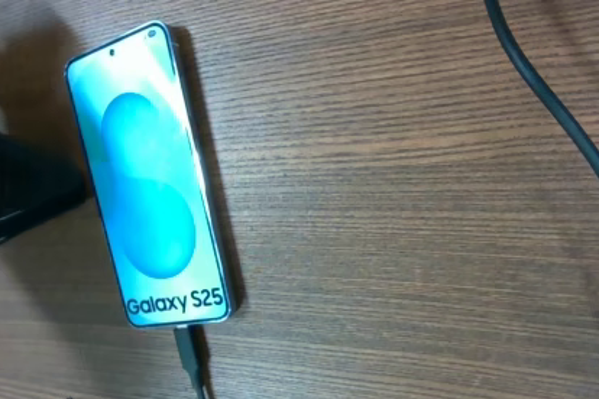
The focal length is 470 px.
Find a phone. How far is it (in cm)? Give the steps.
Position in the image: (128, 91)
Endpoints: (116, 39), (182, 323)
Span in pixels = √((182 − 116)² + (323 − 39)²) = 292 px
Real span ≈ 14.5 cm
Distance = focal length × real span / span in pixels = 470 × 14.5 / 292 = 23.3 cm
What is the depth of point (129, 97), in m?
0.23
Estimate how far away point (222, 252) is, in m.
0.23
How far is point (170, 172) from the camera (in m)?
0.23
